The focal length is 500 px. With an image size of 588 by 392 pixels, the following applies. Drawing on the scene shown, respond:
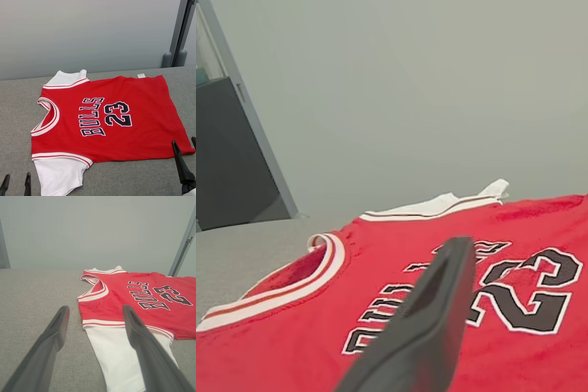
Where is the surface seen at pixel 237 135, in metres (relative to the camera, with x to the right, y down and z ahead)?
(-0.500, -0.206, 1.990)

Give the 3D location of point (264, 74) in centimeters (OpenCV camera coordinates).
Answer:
(-20.7, -20.8, 98.3)

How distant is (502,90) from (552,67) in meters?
0.09

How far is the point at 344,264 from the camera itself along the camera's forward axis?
0.47m

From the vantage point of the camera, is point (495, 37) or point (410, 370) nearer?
point (410, 370)

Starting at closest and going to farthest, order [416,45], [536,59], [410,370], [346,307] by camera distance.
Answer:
[410,370] < [346,307] < [536,59] < [416,45]

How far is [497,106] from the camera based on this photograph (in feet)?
2.57

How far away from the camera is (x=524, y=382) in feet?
0.87

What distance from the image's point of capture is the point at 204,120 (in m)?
1.86

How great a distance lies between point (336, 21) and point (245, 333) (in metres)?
0.59

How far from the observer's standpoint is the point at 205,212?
5.939ft

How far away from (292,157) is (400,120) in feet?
0.81

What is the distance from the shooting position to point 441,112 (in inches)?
33.09

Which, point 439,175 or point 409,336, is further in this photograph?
point 439,175

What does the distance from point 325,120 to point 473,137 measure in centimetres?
27.4

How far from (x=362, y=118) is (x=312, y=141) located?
0.12m

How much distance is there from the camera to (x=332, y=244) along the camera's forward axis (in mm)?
491

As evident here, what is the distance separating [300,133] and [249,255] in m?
0.45

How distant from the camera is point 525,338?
0.29 meters

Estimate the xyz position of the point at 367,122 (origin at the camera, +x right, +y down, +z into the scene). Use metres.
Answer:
(-0.038, -0.124, 0.920)

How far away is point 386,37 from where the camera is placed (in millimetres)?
831

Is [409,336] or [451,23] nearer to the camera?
[409,336]

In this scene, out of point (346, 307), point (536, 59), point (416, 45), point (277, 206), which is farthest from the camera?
point (277, 206)
